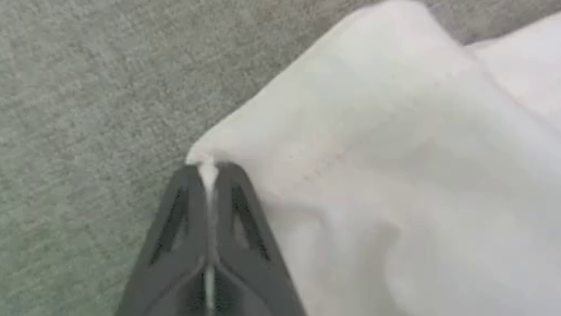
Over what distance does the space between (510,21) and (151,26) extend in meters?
0.080

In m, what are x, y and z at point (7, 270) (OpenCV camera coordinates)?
(-0.049, 0.020, 0.094)

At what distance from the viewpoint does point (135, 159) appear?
10.1 cm

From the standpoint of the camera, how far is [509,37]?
0.400 ft

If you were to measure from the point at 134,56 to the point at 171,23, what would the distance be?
10 millimetres

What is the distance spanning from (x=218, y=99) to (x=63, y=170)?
3.3 cm

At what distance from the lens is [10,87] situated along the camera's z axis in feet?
0.324

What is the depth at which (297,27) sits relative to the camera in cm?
11.3

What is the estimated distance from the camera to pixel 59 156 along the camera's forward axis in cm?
9.8

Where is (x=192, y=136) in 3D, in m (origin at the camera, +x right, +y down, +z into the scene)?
(-0.018, -0.004, 0.105)

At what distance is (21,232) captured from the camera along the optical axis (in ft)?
0.312

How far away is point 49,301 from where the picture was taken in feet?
0.312

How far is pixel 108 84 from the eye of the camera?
0.103 metres

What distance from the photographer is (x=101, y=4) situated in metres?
0.105

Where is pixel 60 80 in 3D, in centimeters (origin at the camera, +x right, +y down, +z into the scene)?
(-4.3, -1.5, 10.1)
